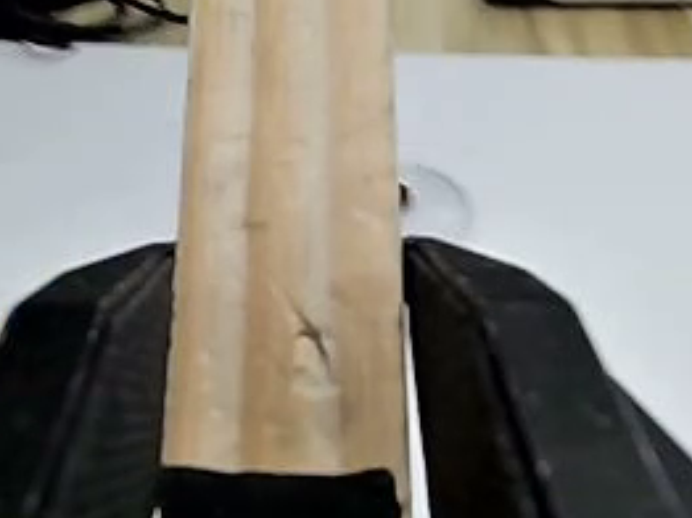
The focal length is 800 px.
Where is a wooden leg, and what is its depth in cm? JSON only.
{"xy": [286, 59], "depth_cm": 11.5}
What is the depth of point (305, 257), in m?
0.102
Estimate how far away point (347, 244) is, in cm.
10.3
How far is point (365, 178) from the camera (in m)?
0.106
